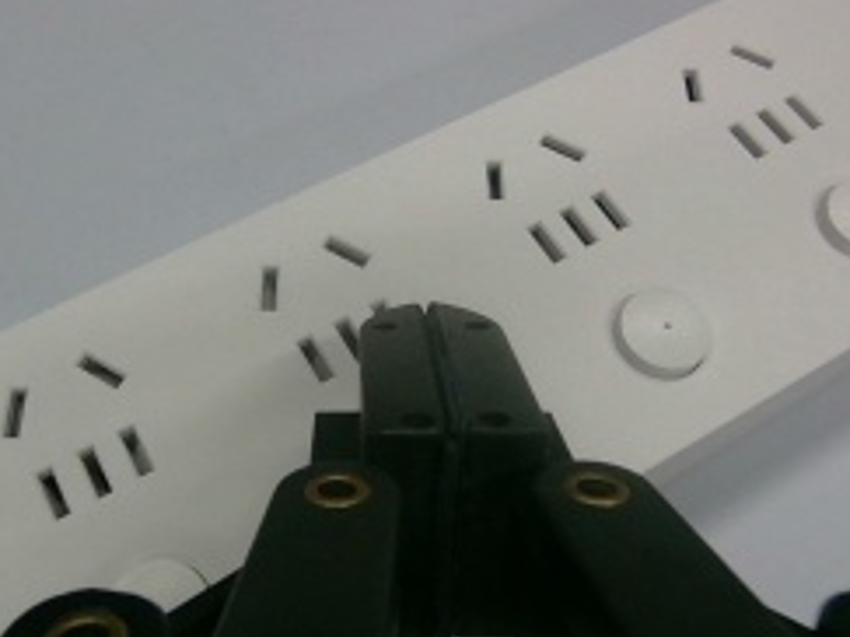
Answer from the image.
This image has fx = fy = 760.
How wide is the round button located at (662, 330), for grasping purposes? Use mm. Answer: ~14mm.
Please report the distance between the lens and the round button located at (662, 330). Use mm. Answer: ~114mm.
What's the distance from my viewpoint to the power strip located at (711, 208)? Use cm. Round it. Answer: ~12cm.
